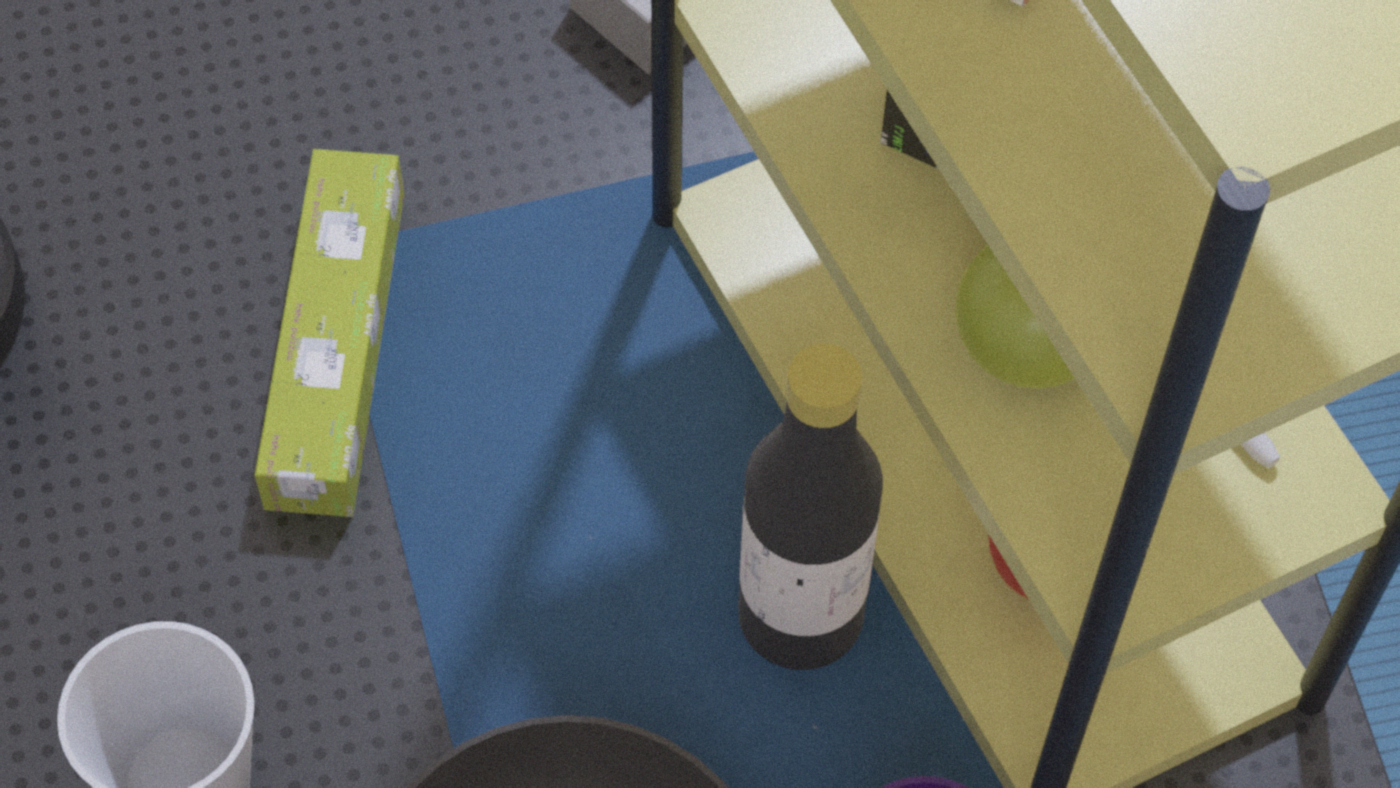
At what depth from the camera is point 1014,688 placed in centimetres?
132.2

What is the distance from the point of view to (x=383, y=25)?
4.995 feet

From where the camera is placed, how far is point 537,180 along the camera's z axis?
147.6 cm

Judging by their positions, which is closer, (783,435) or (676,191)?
(783,435)

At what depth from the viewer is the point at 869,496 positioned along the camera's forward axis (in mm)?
1222

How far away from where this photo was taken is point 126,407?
1.409 metres

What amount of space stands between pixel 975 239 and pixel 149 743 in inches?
17.60

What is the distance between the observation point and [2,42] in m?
1.514

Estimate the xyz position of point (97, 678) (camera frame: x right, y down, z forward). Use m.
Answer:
(-0.266, 0.126, 1.259)

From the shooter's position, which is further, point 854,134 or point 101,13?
point 101,13

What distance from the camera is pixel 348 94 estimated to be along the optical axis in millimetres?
1501

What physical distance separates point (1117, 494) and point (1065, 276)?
0.181 metres

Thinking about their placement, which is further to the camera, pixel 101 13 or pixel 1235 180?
pixel 101 13

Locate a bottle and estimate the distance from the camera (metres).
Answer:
[810,519], 1.214 metres

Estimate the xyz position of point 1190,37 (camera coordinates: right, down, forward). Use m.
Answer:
(0.147, -0.107, 0.855)

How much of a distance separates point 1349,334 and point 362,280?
55.9 centimetres

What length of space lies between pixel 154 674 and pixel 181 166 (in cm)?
31.3

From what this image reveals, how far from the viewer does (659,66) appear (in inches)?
52.71
